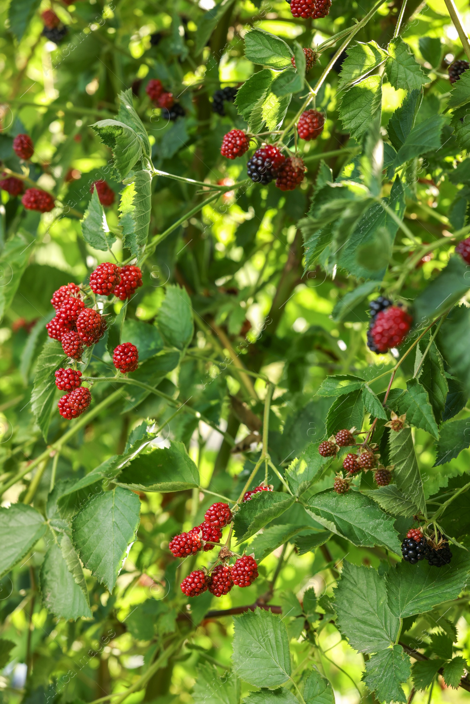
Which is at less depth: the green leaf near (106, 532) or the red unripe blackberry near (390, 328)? The red unripe blackberry
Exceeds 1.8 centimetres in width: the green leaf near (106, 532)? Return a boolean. True
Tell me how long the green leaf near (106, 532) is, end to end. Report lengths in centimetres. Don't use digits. Six centimetres
